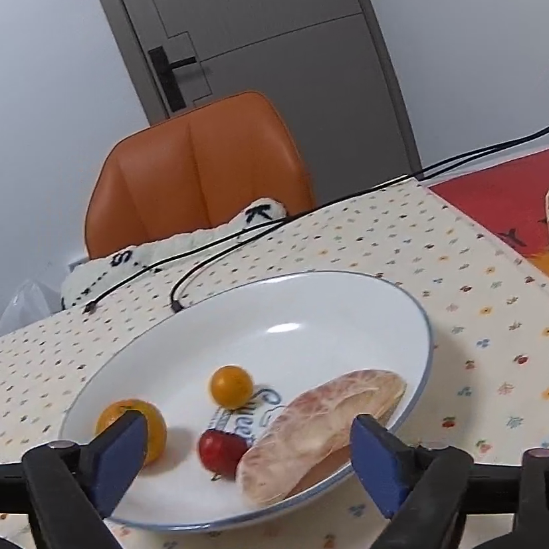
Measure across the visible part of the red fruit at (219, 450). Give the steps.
Real span ≈ 2.0 cm
Edges: (210, 470), (228, 432)
Span in the image = √((228 − 210)² + (470 − 432)²) = 42 px
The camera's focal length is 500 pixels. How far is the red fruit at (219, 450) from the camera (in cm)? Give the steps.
Distance = focal length × real span ÷ span in the image = 500 × 2.0 ÷ 42 = 23.8 cm
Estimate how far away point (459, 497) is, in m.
0.074
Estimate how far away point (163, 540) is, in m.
0.214
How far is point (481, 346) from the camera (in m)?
0.253
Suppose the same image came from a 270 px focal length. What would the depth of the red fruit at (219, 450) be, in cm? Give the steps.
Distance = focal length × real span ÷ span in the image = 270 × 2.0 ÷ 42 = 12.9 cm
